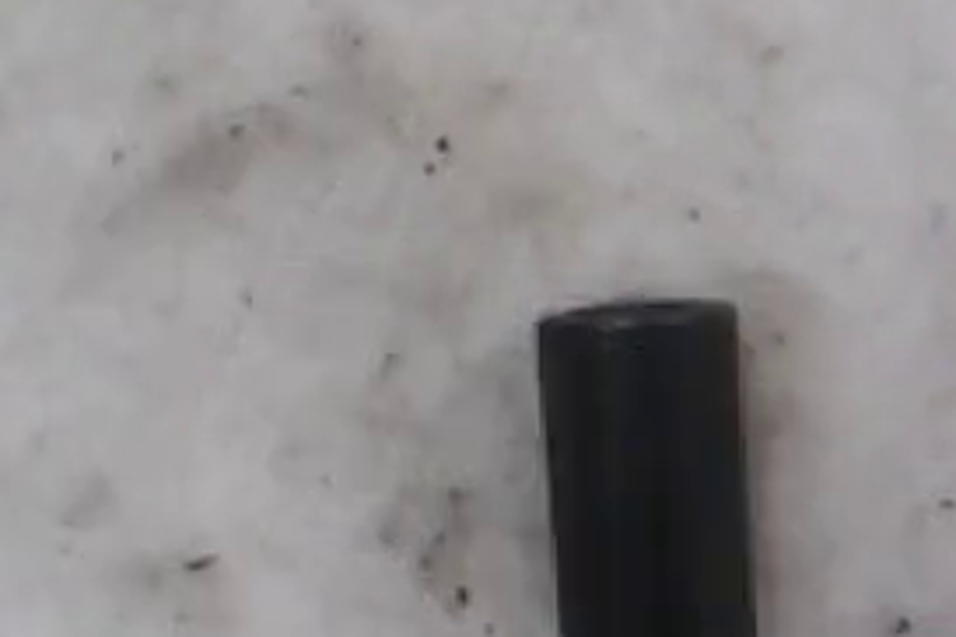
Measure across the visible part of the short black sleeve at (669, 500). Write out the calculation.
Actual size ≈ 1.8 cm
Opposite edges: (549, 509), (749, 495)
Apparent size = √((749 - 549)² + (509 - 495)²) = 200 px
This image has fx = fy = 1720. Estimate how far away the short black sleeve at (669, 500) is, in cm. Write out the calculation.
Depth = focal length × actual size / apparent size = 1720 × 1.8 / 200 = 15.5 cm
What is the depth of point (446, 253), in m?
0.156
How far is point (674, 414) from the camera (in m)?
0.146
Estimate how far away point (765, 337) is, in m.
0.160
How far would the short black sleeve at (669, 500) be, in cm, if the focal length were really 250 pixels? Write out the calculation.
Depth = focal length × actual size / apparent size = 250 × 1.8 / 200 = 2.2 cm
